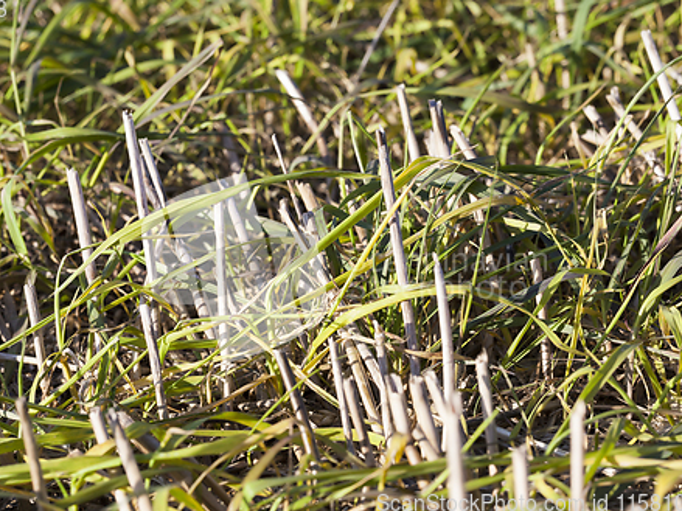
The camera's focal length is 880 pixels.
How far is the dried straw located at (33, 457) from where the picture was taken?
Answer:
30.9 cm
If you stretched a string from the cut wheat stalk located at (148, 263) straight to the dried straw located at (33, 457), how long would it be?
Answer:
11.5 cm
The cut wheat stalk located at (148, 263) width?
Answer:
0.4 cm
